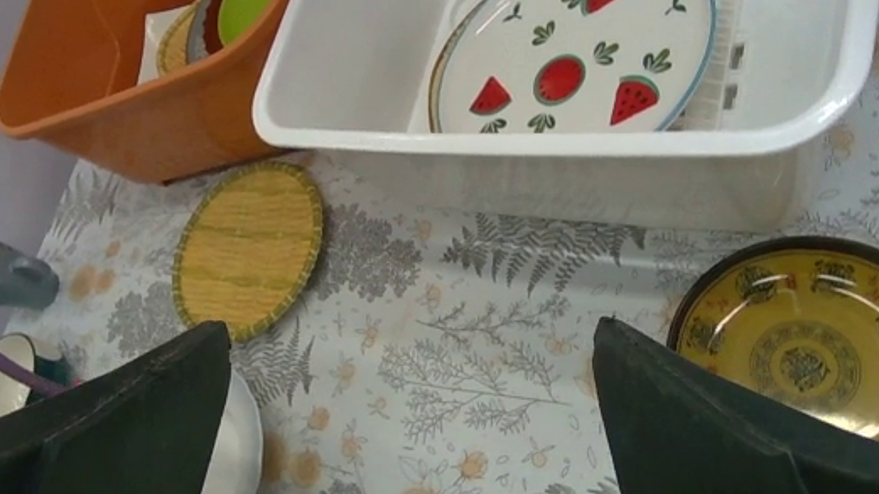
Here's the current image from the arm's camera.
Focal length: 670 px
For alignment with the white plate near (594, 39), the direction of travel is right.
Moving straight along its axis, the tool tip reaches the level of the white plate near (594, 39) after 33 cm.
